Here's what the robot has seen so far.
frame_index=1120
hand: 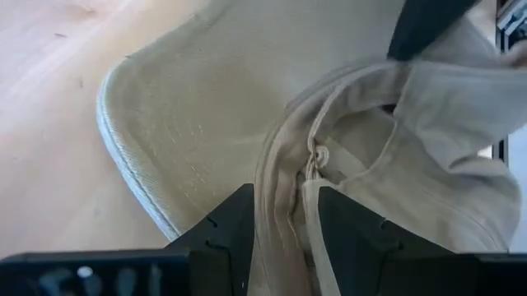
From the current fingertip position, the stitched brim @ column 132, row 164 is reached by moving 7 cm to the left, 1 cm up and 1 cm forward.
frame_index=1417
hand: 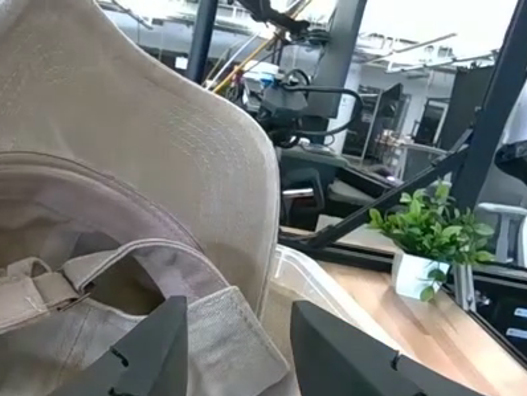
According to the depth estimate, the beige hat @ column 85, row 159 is 19 cm from the camera.
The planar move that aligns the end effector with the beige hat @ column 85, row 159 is 6 cm to the left and 3 cm up.
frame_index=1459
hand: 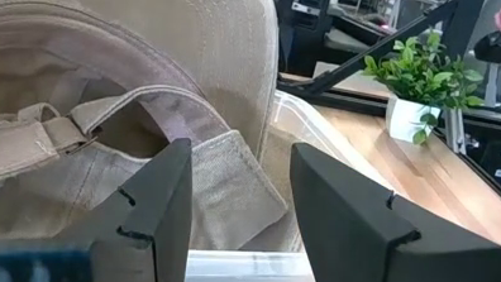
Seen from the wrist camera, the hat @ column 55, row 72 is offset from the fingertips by 8 cm to the left.
